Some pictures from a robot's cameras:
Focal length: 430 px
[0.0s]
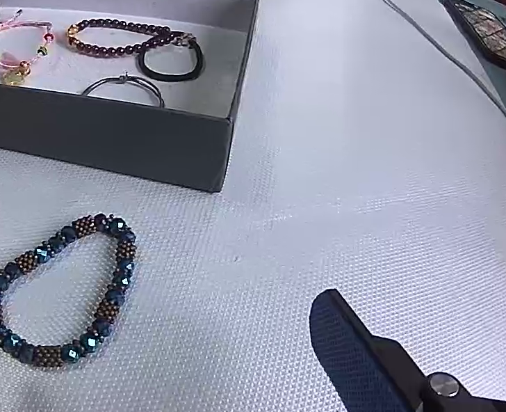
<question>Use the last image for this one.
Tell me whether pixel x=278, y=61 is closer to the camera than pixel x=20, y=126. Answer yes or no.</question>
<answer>no</answer>
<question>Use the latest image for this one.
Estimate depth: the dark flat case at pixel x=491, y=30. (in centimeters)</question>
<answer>41.2 centimeters</answer>
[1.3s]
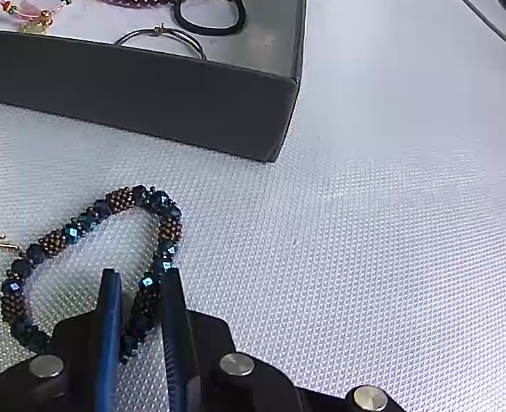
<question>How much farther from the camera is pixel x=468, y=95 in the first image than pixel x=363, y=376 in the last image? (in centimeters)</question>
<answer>18.2 centimeters</answer>
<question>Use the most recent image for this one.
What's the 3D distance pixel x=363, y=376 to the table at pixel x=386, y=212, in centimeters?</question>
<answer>6.7 centimeters</answer>
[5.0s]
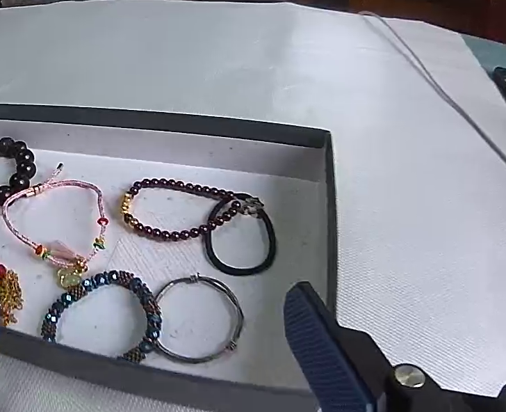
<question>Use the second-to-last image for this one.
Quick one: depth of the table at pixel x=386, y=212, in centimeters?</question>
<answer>16.7 centimeters</answer>
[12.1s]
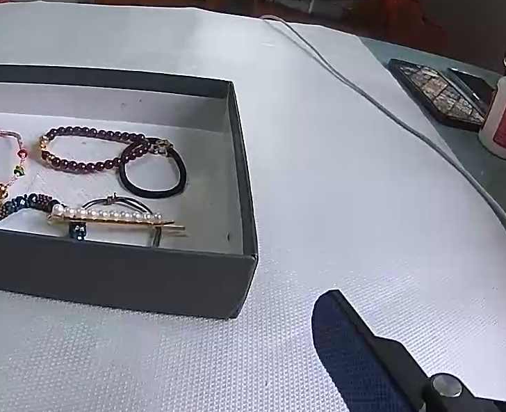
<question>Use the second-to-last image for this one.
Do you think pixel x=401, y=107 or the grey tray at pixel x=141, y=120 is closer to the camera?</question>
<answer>the grey tray at pixel x=141, y=120</answer>
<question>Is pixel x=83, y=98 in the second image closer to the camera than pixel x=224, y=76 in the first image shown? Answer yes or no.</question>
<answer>yes</answer>
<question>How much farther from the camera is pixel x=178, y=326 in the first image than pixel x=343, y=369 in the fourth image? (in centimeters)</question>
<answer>4.9 centimeters</answer>
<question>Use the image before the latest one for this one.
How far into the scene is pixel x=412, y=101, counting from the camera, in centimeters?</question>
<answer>38.5 centimeters</answer>
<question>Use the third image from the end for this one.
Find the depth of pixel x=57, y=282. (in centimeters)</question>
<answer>12.4 centimeters</answer>
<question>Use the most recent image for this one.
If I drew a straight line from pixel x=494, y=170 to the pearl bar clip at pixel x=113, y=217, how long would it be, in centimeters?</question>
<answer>34.9 centimeters</answer>
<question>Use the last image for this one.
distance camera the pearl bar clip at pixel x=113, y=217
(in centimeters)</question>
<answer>20.9 centimeters</answer>
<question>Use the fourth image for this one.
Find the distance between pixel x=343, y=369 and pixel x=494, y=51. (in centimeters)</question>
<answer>113.6 centimeters</answer>
